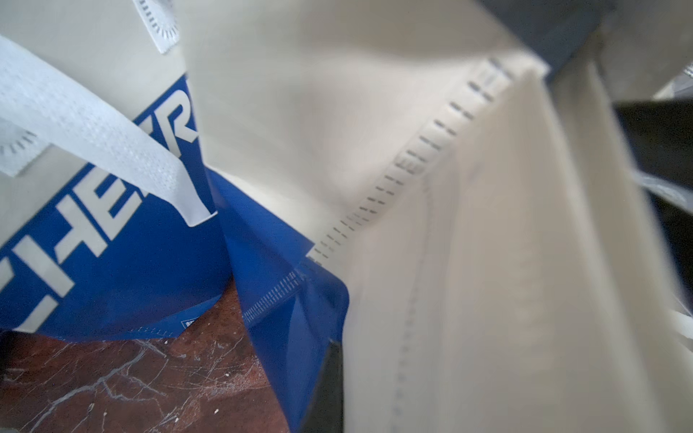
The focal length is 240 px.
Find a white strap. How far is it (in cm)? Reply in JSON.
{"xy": [59, 123], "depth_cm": 8.1}
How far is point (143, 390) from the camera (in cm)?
21.2
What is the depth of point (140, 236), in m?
0.14
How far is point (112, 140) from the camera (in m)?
0.10
